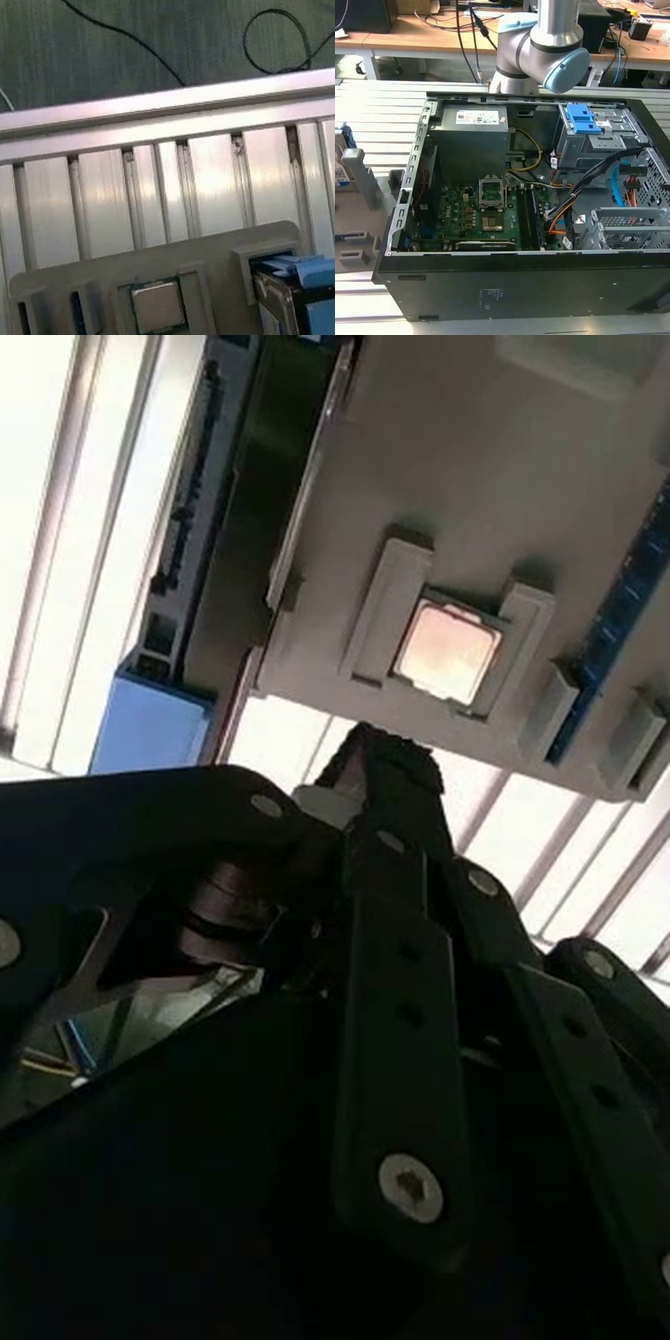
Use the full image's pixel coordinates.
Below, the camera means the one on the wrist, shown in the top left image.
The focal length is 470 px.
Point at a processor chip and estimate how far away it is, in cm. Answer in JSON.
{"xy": [153, 308], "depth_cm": 31.5}
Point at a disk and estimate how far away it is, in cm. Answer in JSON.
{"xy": [315, 332], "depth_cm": 17.5}
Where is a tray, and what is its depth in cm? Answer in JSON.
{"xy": [74, 280], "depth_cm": 32.5}
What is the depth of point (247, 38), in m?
1.188
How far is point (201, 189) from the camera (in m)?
0.337
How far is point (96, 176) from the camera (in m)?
0.337
